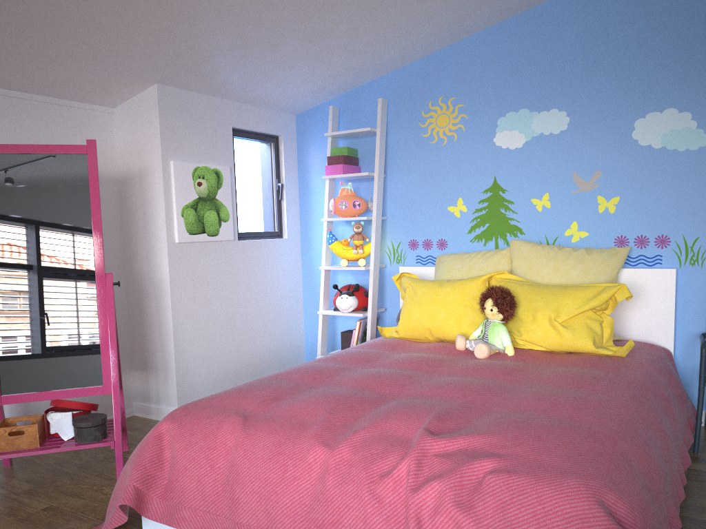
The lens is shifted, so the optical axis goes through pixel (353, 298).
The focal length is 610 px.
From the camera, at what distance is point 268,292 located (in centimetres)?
404

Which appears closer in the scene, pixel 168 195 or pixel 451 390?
pixel 451 390

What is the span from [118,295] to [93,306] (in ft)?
2.54

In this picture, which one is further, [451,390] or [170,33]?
[170,33]

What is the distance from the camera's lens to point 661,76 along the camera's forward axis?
9.99 feet

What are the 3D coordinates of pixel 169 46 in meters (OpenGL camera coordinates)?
(-0.85, 1.17, -2.84)

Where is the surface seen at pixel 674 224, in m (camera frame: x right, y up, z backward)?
(1.63, 0.37, -3.09)

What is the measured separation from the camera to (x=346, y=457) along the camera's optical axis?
1.76 meters

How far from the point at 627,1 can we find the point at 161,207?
2.63 m

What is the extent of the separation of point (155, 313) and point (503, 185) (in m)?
2.11

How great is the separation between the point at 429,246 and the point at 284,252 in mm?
1010

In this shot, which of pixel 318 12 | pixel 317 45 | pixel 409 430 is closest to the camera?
pixel 409 430

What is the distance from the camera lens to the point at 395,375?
2.41 meters

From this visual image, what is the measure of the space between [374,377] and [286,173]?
220cm

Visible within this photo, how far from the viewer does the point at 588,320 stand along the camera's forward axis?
108 inches

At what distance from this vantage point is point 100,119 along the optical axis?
334 cm

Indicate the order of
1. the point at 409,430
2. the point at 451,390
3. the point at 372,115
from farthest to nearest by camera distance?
1. the point at 372,115
2. the point at 451,390
3. the point at 409,430

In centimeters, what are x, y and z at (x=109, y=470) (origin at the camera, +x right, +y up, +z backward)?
(-110, -78, -276)

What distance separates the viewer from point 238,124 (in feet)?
12.3

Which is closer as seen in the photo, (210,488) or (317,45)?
(210,488)

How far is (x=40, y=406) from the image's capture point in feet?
10.2

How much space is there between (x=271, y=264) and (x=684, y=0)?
2705 millimetres

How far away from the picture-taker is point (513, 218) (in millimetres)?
3513
